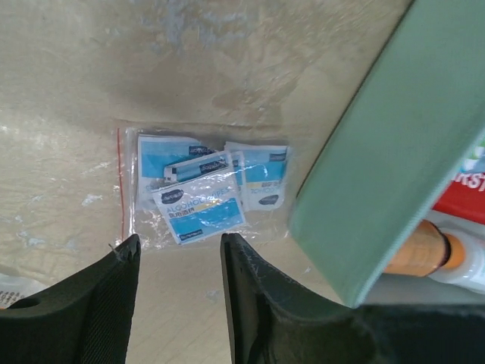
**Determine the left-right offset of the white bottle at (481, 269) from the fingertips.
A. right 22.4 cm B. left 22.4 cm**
A.

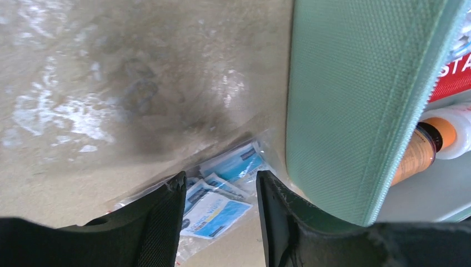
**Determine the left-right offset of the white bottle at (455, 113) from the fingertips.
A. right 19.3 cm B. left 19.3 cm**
A.

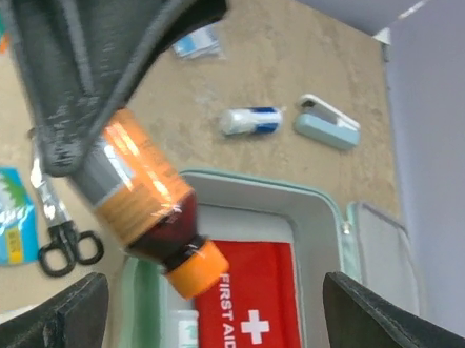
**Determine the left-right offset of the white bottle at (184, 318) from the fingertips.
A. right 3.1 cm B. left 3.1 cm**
B.

